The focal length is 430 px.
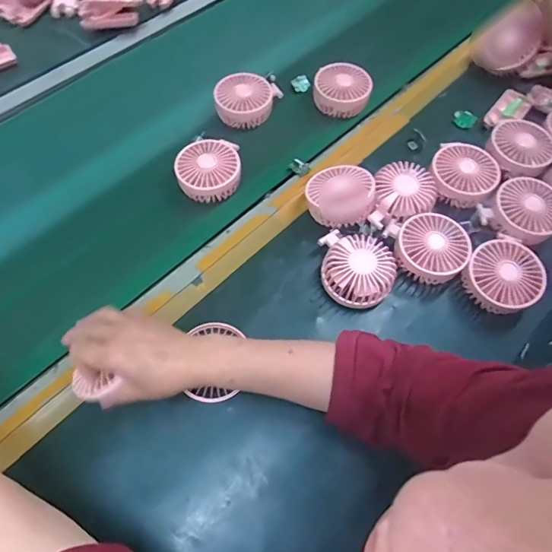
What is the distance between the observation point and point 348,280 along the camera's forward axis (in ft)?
1.668

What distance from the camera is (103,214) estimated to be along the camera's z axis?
67.2 centimetres

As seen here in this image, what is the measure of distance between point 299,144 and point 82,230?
36.7 cm

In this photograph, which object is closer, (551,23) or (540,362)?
(540,362)

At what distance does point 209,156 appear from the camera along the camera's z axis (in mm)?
590

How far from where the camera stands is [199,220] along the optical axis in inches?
26.59

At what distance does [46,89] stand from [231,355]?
1.933 feet

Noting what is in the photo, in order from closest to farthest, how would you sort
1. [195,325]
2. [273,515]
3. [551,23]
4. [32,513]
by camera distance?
[32,513] < [273,515] < [195,325] < [551,23]

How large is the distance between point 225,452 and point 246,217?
299mm

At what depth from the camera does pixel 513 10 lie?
693 mm

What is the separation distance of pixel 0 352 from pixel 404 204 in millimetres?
625

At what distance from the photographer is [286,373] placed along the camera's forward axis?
417 millimetres

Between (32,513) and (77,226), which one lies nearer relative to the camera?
(32,513)

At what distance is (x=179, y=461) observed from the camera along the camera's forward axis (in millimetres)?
461

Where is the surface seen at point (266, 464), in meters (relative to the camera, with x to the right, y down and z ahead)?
(-0.010, 0.198, 0.449)

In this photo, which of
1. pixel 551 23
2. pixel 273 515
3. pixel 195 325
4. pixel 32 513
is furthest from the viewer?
pixel 551 23

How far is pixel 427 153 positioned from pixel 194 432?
20.28 inches

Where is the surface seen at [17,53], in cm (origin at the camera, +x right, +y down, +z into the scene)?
(-45.2, -39.0, 74.9)

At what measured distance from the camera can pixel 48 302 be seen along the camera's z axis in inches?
26.35

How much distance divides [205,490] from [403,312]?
0.304 m

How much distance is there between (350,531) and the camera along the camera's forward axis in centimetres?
41.4

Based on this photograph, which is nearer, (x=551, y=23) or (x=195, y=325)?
(x=195, y=325)

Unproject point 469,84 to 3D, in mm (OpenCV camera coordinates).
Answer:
(300, -298, 663)
